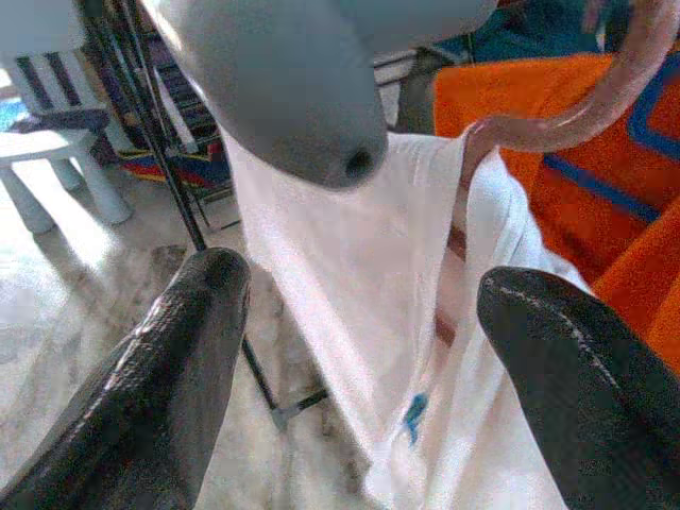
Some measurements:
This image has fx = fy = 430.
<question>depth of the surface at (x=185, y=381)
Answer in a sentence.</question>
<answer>The camera sees the surface at (x=185, y=381) at a depth of 6.3 centimetres.</answer>
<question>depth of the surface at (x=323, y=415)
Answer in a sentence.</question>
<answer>The camera sees the surface at (x=323, y=415) at a depth of 81.1 centimetres.</answer>
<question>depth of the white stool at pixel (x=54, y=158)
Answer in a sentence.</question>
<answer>The camera sees the white stool at pixel (x=54, y=158) at a depth of 106.6 centimetres.</answer>
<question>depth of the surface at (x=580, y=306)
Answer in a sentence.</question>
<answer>The camera sees the surface at (x=580, y=306) at a depth of 7.4 centimetres.</answer>
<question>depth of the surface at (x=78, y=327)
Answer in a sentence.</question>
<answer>The camera sees the surface at (x=78, y=327) at a depth of 96.7 centimetres.</answer>
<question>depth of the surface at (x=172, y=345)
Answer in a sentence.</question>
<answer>The camera sees the surface at (x=172, y=345) at a depth of 6.4 centimetres.</answer>
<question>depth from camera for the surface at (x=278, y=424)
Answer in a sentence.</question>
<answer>The estimated depth of the surface at (x=278, y=424) from the camera is 80.3 centimetres.</answer>
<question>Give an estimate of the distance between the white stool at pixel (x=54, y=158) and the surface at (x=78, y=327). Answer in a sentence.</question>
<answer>The distance of the white stool at pixel (x=54, y=158) from the surface at (x=78, y=327) is about 43.3 centimetres.</answer>
